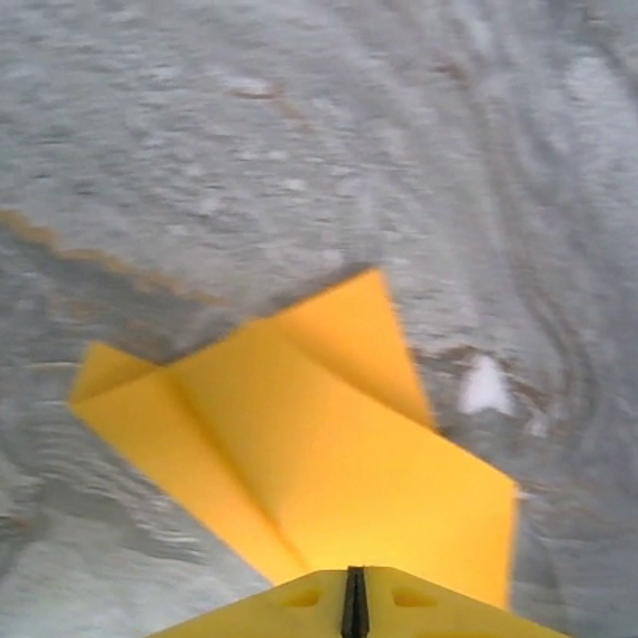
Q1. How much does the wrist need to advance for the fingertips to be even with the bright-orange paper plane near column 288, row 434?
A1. 52 mm

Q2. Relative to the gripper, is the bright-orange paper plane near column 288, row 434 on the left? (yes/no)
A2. Yes

